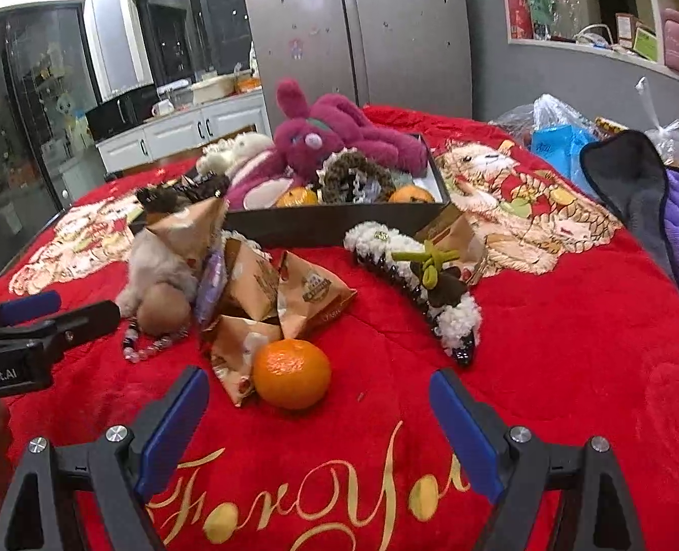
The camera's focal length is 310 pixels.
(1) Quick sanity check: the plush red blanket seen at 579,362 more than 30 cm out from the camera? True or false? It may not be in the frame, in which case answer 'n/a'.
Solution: false
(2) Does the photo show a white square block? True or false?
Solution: false
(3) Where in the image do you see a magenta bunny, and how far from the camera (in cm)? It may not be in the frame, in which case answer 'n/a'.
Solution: 324,139, 29.0 cm
